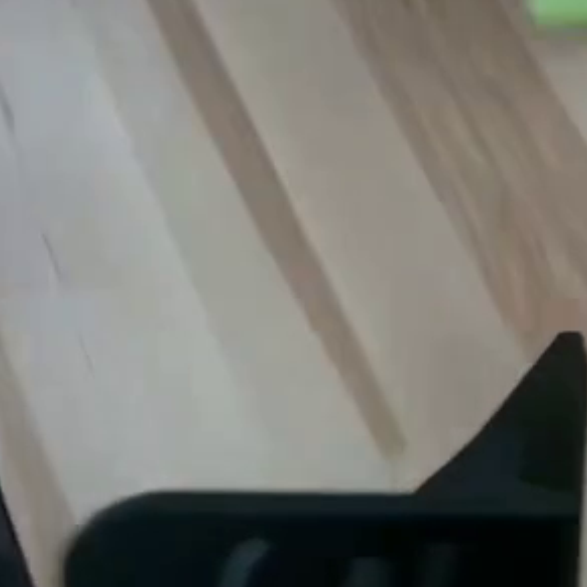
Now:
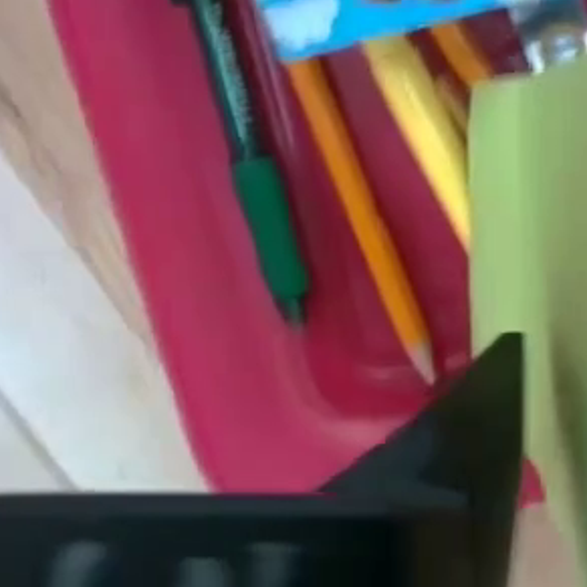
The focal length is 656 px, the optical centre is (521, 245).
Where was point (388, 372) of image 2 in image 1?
out of view
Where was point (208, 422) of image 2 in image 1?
out of view
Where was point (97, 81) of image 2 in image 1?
out of view
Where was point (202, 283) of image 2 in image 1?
out of view
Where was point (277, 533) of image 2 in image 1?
on the gripper
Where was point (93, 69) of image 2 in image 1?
out of view
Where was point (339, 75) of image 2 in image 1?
out of view
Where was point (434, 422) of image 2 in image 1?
on the gripper
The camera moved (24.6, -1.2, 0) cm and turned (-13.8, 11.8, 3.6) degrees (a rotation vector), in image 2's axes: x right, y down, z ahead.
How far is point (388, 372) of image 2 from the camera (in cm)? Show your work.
Match in image 1: out of view, so can't triangulate
Depth by eye ≈ 17.3 cm
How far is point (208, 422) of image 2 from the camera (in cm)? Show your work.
Match in image 1: out of view, so can't triangulate
Depth by eye ≈ 18.1 cm
